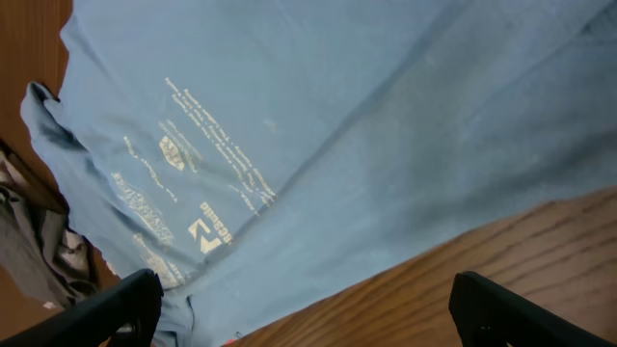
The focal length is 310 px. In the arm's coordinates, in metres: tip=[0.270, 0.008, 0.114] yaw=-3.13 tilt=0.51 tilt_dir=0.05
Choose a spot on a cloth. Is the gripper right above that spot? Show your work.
Cloth: pixel (280, 140)
Going straight down, the gripper lands at: (405, 152)
Error right in the image ≈ -0.094 m
Error up in the image ≈ -0.010 m, ignoring height (the point only appears above the landing spot because of the viewpoint)
Image right, in the arm's axes = (cos(yaw), sin(yaw)) = (cos(-3.13), sin(-3.13)) = (-1.000, -0.012)
Image up, in the arm's axes = (-sin(yaw), cos(yaw)) = (0.012, -1.000)
Move = error right * image right + error up * image up = -0.094 * (-1.000, -0.012) + (-0.010) * (0.012, -1.000) = (0.094, 0.011) m
Target = tip + move = (0.270, 0.008) + (0.094, 0.011) = (0.364, 0.019) m
Length of the move = sqrt(0.094^2 + 0.011^2) = 0.095 m
Lined up (within 0.02 m)? 0.095 >= 0.02, so no
